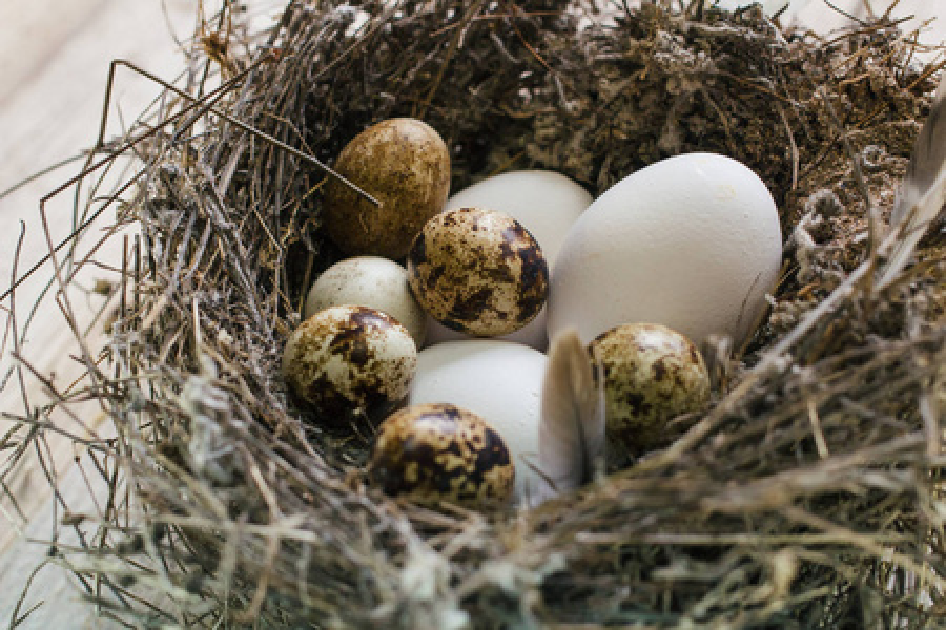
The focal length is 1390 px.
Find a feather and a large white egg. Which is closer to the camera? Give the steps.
Feather: pixel (570, 418), depth ≈ 26.6 cm
Large white egg: pixel (671, 253), depth ≈ 30.6 cm
Comparison: 26.6 < 30.6
Answer: feather
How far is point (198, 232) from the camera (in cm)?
31.8
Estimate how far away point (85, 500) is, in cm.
35.3
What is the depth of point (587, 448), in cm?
27.1
